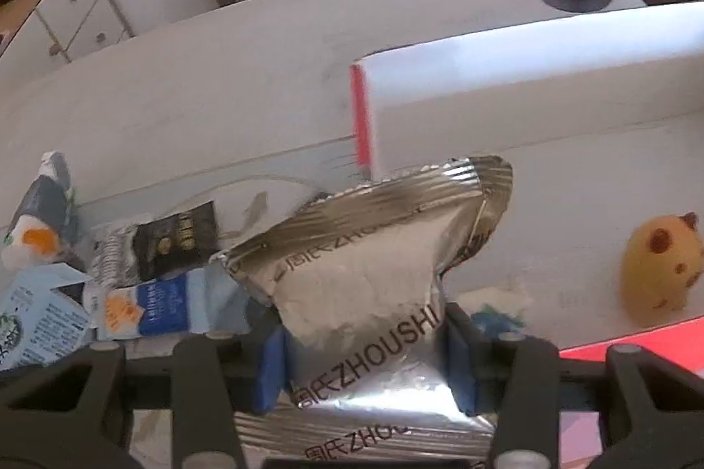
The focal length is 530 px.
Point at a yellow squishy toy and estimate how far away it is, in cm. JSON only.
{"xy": [665, 254], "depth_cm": 24.0}
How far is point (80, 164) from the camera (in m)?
0.532
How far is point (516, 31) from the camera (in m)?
0.323
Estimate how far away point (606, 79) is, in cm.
35.1
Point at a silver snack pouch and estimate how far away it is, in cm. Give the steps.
Location: (349, 273)
Endpoints: (366, 182), (369, 448)
Apparent size = √((369 - 366)² + (448 - 182)²) = 266 px
Physical size ≈ 6.9 cm
Depth = focal length × physical size / apparent size = 530 × 6.9 / 266 = 13.7 cm
